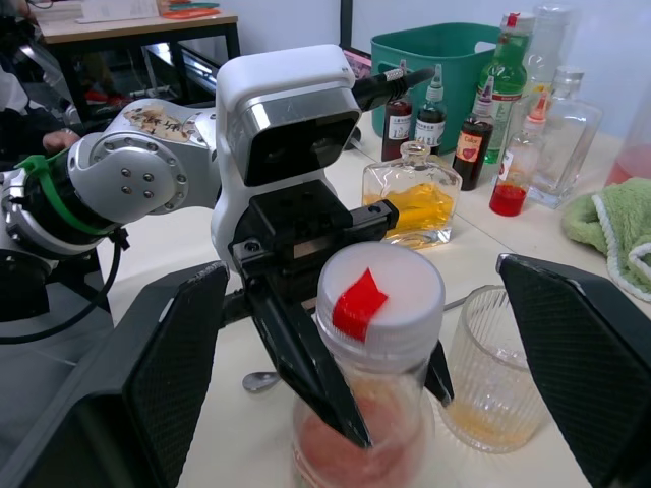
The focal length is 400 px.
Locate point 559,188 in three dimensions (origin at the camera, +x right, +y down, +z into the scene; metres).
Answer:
(0.289, -0.062, 0.488)

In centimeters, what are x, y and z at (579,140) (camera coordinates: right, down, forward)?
(30.0, -11.5, 46.6)

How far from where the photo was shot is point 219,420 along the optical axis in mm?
278

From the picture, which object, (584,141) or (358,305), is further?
(584,141)

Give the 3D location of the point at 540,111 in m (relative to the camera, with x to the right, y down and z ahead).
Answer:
(0.233, -0.137, 0.428)

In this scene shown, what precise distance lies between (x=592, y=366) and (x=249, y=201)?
0.462ft

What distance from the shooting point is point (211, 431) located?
0.271 meters

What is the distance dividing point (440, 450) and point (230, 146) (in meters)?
0.240

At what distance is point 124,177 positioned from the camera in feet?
0.759

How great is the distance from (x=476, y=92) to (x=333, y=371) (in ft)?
1.825

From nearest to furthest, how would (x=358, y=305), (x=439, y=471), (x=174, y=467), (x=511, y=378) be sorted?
(x=174, y=467) < (x=358, y=305) < (x=511, y=378) < (x=439, y=471)

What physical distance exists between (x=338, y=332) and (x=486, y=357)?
0.140 m

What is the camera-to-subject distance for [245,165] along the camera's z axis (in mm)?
146

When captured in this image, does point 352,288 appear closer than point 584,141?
Yes

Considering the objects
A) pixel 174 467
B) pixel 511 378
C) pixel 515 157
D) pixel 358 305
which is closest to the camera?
pixel 174 467

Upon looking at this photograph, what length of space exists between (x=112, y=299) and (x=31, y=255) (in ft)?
0.379

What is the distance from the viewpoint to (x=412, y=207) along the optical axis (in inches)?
16.27

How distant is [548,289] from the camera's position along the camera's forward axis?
0.081 meters

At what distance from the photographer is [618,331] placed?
0.205 feet

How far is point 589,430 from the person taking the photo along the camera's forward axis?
69mm

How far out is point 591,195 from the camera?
46.0cm

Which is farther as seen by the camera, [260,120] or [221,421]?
[221,421]

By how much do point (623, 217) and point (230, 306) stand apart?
404 millimetres
